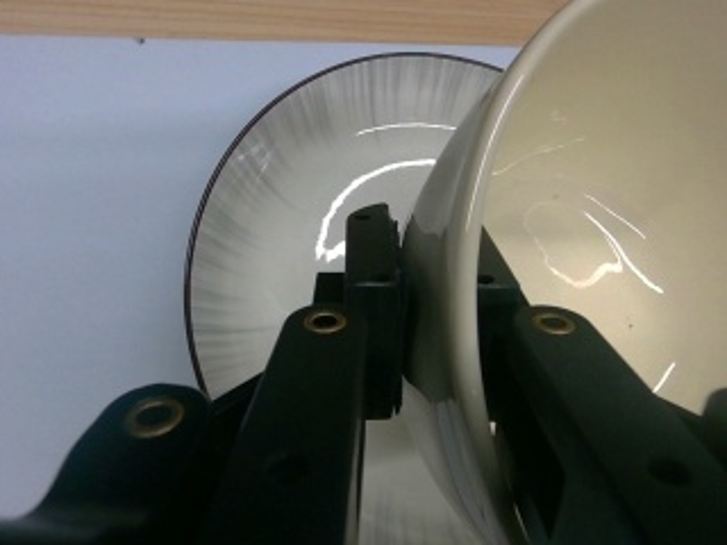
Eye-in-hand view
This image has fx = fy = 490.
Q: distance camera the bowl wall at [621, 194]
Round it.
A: Depth: 13 cm.
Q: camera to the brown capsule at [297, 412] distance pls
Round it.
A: I don't see any brown capsule in this image.
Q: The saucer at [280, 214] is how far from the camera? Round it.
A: Maybe 18 cm.
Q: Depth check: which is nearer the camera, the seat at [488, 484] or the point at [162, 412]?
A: No seat in view, so I can't say.
